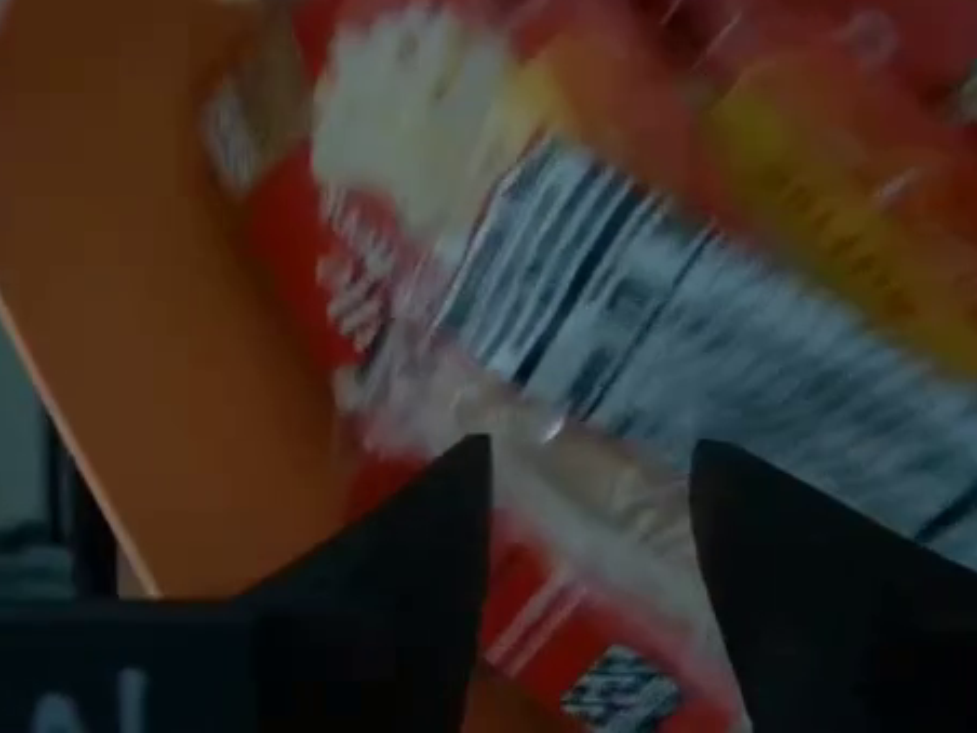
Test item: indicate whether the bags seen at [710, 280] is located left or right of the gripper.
Easy: right.
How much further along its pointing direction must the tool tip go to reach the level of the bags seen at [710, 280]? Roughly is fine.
It's 2 cm.
